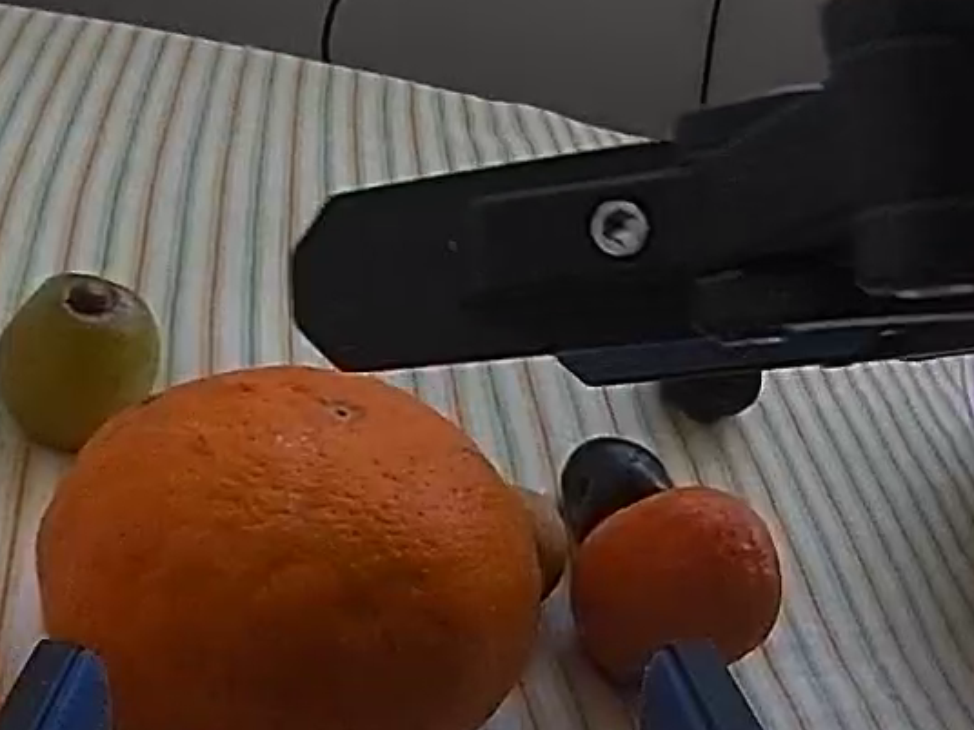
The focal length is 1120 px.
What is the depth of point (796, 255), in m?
0.073
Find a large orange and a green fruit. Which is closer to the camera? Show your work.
Large orange: at (302, 580), depth ≈ 13.5 cm
Green fruit: at (80, 351), depth ≈ 20.4 cm
Comparison: 13.5 < 20.4
Answer: large orange
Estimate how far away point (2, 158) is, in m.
0.283
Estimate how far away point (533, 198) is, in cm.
9.5
